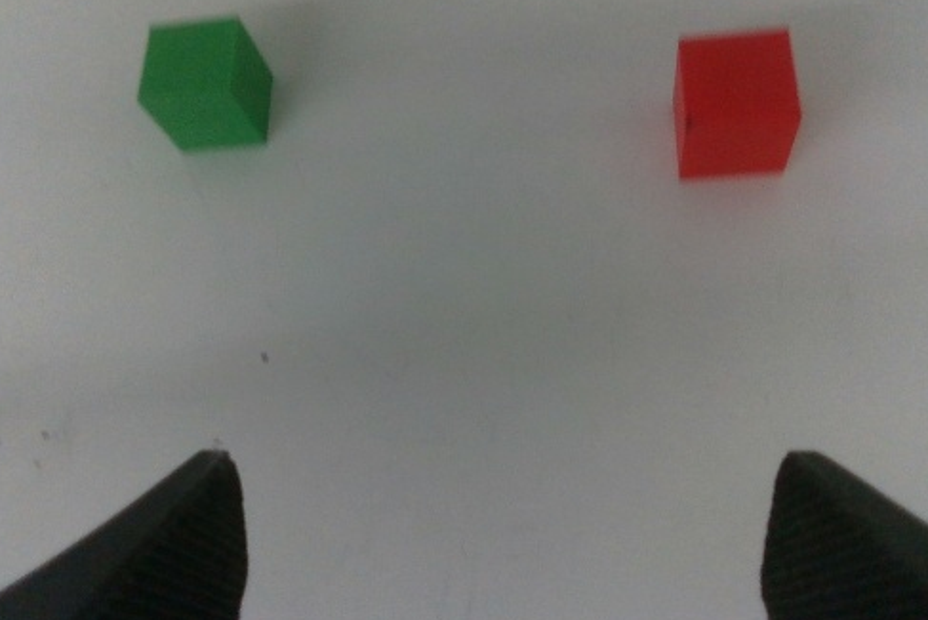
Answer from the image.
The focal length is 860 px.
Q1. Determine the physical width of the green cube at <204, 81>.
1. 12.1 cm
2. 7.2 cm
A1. 2. 7.2 cm

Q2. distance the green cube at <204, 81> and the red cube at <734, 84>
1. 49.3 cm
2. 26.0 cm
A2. 2. 26.0 cm

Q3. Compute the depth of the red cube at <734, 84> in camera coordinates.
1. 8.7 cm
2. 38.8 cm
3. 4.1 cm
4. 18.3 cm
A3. 2. 38.8 cm

